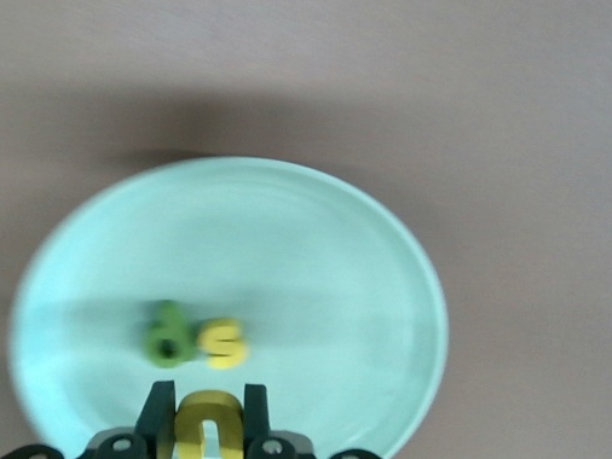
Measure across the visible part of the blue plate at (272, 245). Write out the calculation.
Real size: about 19.2 cm
Opposite edges: (15, 307), (444, 309)
Size in pixels = sqrt((444 - 15)^2 + (309 - 307)^2) = 429 px
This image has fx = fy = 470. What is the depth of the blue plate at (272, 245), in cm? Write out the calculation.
Depth = focal length * real size / size in pixels = 470 * 19.2 / 429 = 21.0 cm
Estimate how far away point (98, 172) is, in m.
0.209
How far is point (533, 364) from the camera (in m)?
0.255
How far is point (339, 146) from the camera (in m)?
0.210
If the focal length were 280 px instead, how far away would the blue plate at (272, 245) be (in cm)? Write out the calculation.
Depth = focal length * real size / size in pixels = 280 * 19.2 / 429 = 12.5 cm
